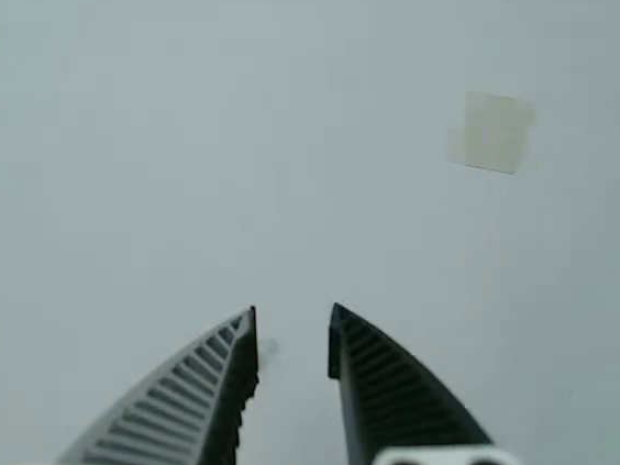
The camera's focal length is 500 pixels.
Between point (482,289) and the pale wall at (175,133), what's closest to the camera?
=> the pale wall at (175,133)
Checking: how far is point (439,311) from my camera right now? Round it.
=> approx. 42 centimetres
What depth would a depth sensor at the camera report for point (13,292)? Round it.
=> approx. 37 centimetres
